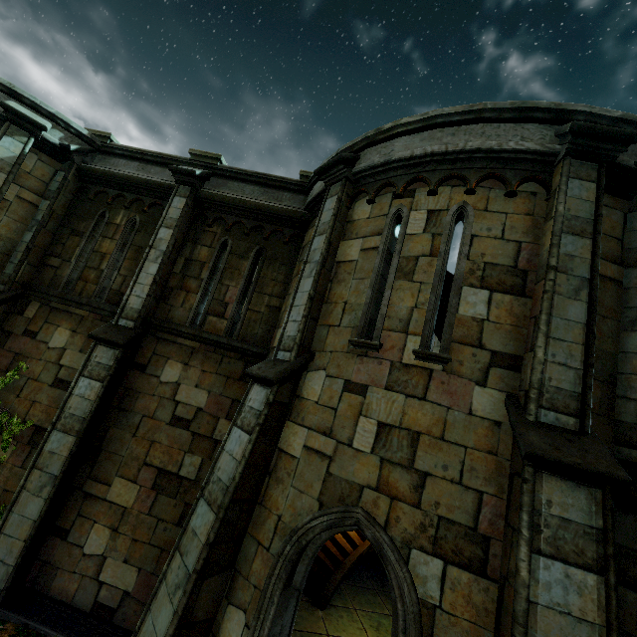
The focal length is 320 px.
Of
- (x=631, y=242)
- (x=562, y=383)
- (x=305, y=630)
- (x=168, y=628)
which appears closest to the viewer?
(x=562, y=383)

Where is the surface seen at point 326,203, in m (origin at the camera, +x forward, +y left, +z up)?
(6.61, -0.18, 2.39)

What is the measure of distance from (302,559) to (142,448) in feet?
14.3

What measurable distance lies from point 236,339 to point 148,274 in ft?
8.99

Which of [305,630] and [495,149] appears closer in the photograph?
[495,149]

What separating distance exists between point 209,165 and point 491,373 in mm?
8433

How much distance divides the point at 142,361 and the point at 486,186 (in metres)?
7.92

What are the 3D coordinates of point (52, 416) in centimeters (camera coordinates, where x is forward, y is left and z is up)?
(720, 602, -222)

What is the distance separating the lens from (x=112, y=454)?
687 centimetres

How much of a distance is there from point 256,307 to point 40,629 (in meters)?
7.07

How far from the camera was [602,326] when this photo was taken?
436cm

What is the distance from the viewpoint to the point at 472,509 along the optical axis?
3.83 m

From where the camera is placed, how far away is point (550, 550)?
125 inches

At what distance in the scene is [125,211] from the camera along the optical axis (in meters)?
8.80

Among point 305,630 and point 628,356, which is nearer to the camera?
point 628,356

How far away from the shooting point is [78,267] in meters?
8.53

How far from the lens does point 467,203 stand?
16.6 feet

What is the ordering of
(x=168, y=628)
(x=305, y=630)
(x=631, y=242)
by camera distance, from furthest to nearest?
(x=305, y=630) > (x=631, y=242) > (x=168, y=628)

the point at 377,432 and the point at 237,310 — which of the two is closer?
the point at 377,432

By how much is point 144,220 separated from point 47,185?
2757mm

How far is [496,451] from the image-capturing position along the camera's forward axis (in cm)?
399

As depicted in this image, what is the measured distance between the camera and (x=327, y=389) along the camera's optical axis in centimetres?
514

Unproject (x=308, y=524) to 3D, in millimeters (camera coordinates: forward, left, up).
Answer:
(4328, 142, -2793)
